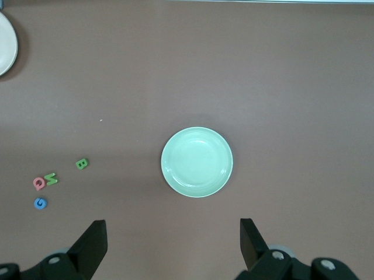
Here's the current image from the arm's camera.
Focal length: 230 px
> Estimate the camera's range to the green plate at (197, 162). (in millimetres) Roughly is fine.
647
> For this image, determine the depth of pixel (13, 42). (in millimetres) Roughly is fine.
622
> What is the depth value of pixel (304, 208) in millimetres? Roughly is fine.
655
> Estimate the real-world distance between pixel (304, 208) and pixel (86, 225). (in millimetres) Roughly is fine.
642
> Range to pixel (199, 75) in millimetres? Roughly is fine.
635
